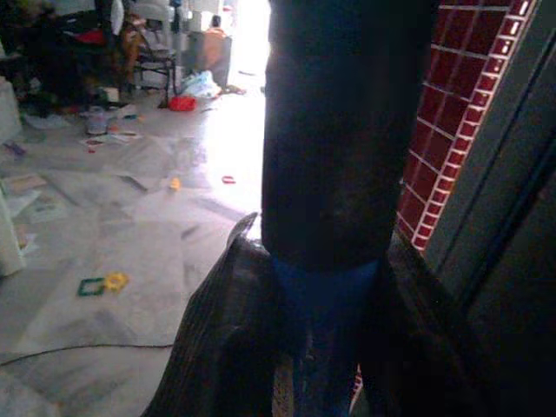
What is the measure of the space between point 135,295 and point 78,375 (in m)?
0.291

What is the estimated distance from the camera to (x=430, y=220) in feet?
1.748

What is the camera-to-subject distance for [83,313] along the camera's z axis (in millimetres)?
1075

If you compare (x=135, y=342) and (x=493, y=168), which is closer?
(x=493, y=168)

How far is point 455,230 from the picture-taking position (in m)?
0.509

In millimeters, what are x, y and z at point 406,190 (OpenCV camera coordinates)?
(213, -23, 582)

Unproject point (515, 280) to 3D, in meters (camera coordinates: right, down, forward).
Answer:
(0.359, 0.113, 0.530)

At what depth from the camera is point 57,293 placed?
3.690 feet

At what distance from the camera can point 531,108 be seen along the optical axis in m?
0.407

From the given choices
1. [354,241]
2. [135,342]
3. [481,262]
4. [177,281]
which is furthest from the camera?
[177,281]

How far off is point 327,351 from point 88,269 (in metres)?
1.353

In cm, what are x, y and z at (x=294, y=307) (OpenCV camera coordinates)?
(0.3, 1.9, 6.7)

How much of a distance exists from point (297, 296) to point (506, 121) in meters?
0.465

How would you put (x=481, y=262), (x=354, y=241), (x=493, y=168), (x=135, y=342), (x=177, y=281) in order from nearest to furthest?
1. (x=354, y=241)
2. (x=493, y=168)
3. (x=481, y=262)
4. (x=135, y=342)
5. (x=177, y=281)

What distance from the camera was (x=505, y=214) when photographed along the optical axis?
1.616 feet

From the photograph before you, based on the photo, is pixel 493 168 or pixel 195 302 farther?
pixel 493 168

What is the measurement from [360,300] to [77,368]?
3.596ft

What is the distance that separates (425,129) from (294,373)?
21.07 inches

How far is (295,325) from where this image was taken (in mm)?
69

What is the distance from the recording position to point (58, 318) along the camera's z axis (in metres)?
1.046

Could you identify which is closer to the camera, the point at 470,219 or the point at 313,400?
the point at 313,400

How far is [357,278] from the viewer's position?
0.064 meters
